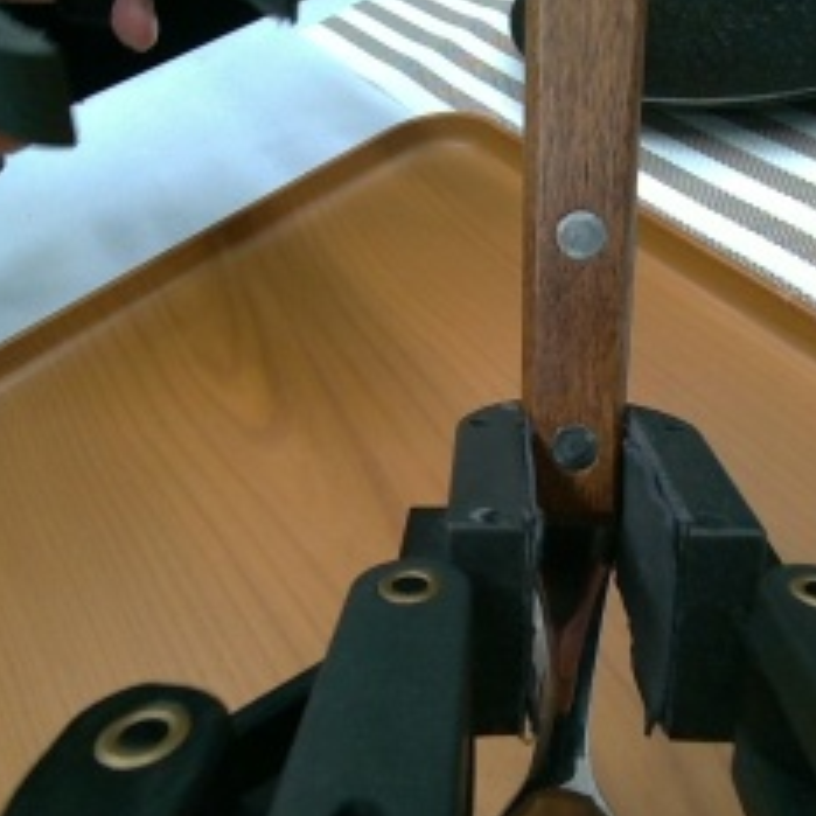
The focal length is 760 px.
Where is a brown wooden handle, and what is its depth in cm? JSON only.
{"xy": [572, 155], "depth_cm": 8.0}
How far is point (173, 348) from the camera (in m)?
0.28
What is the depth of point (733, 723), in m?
0.07
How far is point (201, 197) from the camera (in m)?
0.36
